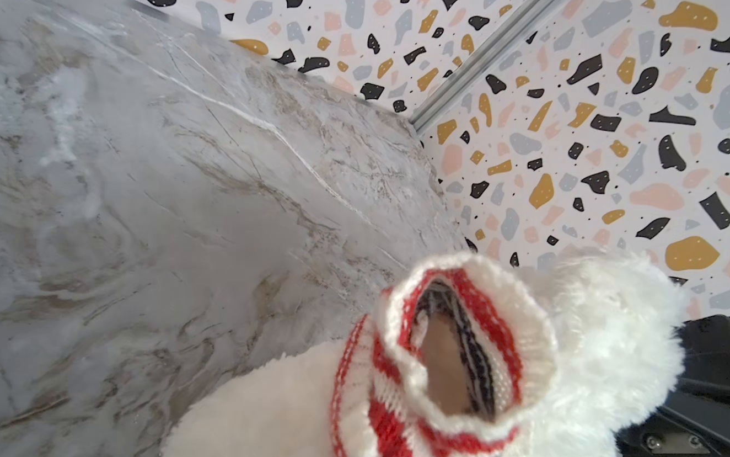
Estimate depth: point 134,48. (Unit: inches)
16
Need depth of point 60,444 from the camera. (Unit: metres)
0.21
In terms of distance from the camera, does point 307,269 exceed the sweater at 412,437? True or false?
True
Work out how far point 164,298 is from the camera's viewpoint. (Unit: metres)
0.29
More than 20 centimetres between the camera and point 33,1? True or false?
True
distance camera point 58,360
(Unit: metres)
0.23
